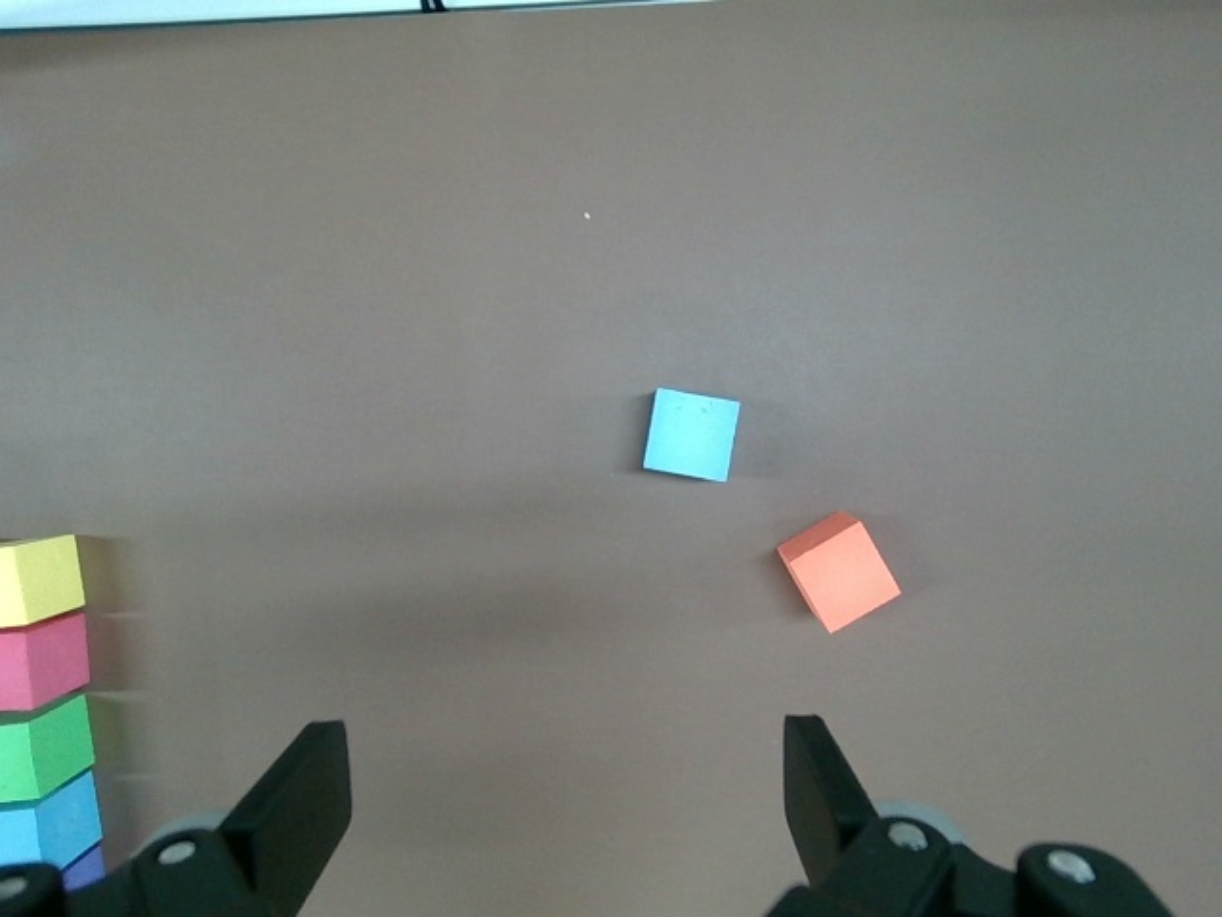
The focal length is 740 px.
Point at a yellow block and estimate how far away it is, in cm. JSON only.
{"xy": [41, 572], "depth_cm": 56.8}
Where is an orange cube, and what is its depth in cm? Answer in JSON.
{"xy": [833, 562], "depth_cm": 53.9}
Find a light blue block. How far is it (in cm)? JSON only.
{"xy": [694, 428], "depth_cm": 53.6}
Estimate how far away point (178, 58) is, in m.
0.583
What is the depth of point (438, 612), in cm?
60.5
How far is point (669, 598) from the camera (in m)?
0.601
